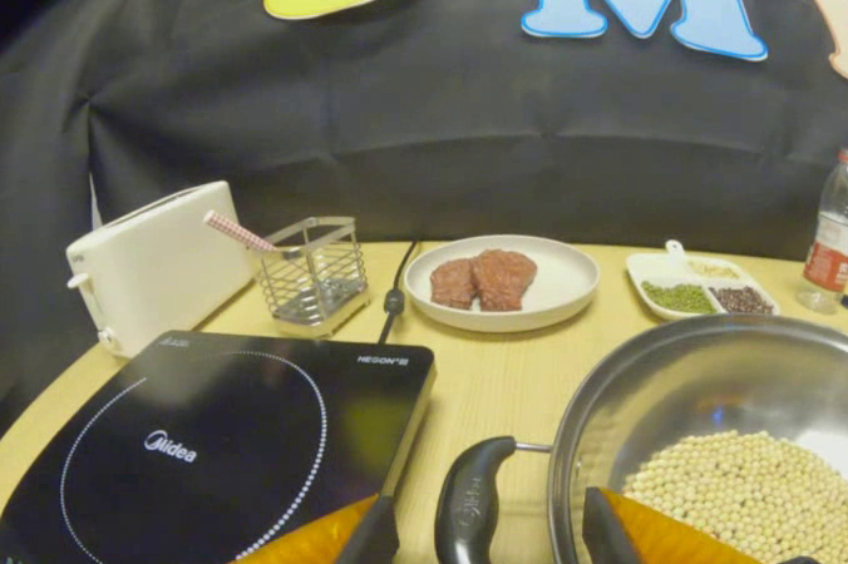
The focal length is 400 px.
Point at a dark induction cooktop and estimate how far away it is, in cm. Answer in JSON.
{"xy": [243, 431], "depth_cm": 19.8}
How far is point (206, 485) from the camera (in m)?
0.161
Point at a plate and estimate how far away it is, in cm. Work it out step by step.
Pixel: (561, 290)
Opposite edges: (403, 283), (597, 283)
Apparent size = 597 - 403 = 194 px
Real size ≈ 21.3 cm
Distance from the camera = focal length · real size / apparent size = 400 · 21.3 / 194 = 43.9 cm
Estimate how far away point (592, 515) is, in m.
0.129
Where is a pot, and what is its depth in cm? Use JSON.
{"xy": [723, 371], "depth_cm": 22.7}
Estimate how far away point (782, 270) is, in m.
0.457
